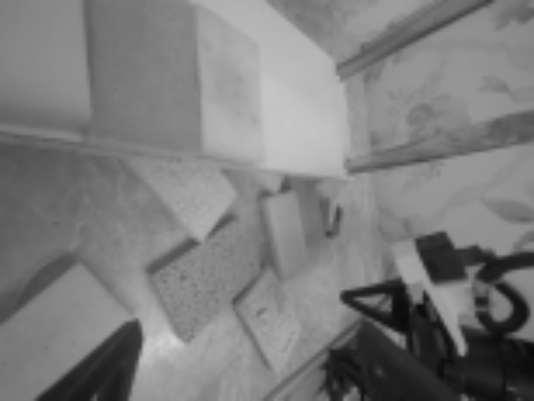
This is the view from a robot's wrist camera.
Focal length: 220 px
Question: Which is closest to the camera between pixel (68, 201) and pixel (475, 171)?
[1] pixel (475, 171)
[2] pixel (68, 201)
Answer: 2

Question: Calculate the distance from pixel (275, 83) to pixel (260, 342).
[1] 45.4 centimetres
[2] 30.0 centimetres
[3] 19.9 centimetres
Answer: 2

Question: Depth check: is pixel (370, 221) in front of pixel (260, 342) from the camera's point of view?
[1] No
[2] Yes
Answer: 1

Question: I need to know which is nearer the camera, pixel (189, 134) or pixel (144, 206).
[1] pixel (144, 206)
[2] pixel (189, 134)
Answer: 2

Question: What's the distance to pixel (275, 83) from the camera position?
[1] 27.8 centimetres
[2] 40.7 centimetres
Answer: 1

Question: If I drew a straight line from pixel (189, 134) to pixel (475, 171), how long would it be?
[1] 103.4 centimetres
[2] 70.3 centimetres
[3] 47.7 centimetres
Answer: 2

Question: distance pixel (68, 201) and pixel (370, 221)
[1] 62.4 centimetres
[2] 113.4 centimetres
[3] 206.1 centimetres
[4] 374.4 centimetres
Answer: 1

